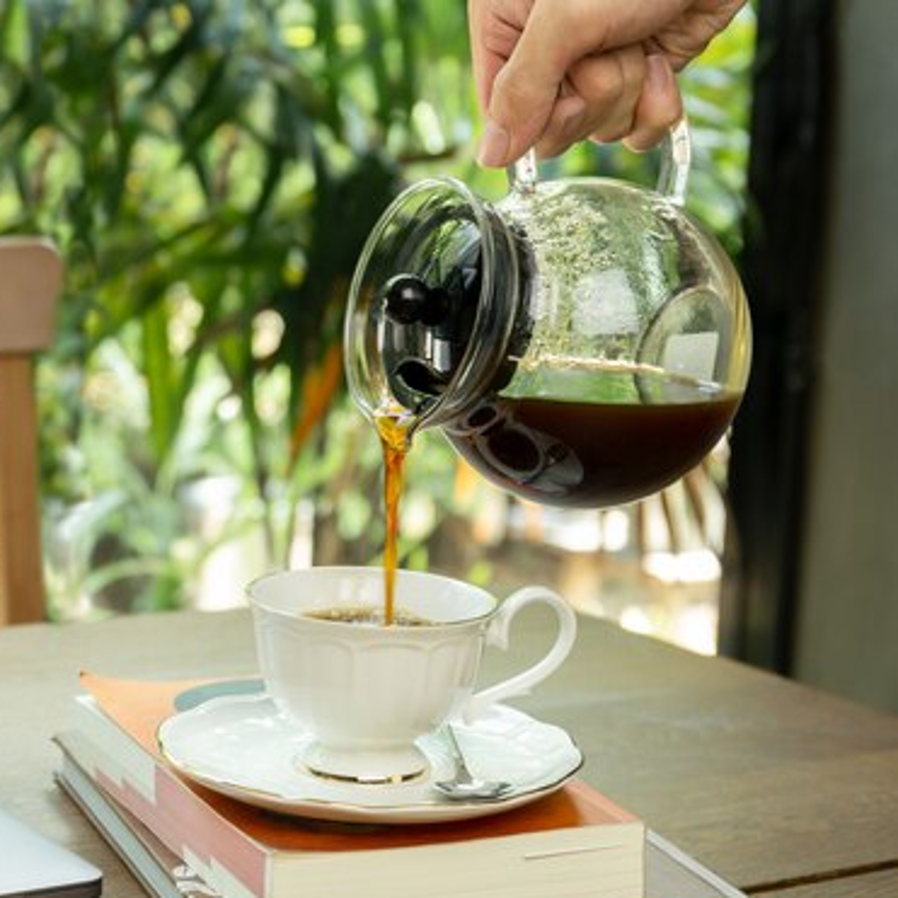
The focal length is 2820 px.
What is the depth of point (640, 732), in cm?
120.8
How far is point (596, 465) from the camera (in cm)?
102.7
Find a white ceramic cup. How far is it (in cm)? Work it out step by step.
Position in the image: (386, 662)
Edges: (262, 674), (570, 645)
Size in pixels = √((570 - 262)² + (674 - 645)²) = 309 px
Real size ≈ 10.7 cm
Distance from the camera = focal length · real size / size in pixels = 2820 · 10.7 / 309 = 97.7 cm
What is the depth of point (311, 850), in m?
0.915
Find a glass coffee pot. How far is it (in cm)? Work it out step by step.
Position in the image: (555, 332)
Edges: (352, 298), (749, 361)
Size in pixels = √((749 - 352)² + (361 - 298)²) = 402 px
Real size ≈ 14.5 cm
Distance from the camera = focal length · real size / size in pixels = 2820 · 14.5 / 402 = 101.7 cm
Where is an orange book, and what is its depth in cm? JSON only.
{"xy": [354, 858], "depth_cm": 91.4}
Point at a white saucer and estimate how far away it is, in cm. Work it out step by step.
Position in the image: (279, 778)
Edges: (163, 753), (574, 773)
Size in pixels = √((574 - 163)² + (773 - 753)²) = 411 px
Real size ≈ 14.6 cm
Distance from the camera = focal length · real size / size in pixels = 2820 · 14.6 / 411 = 100.2 cm
